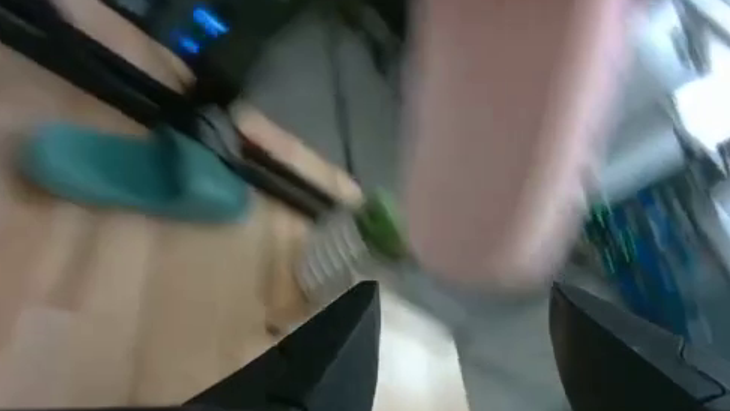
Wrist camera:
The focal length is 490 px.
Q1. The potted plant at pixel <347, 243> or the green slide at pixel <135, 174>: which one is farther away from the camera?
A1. The farther one is the potted plant.

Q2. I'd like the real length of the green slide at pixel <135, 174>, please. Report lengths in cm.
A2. That's around 24.7 cm.

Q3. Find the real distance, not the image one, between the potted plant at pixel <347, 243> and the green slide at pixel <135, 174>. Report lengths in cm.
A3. 25.9 cm

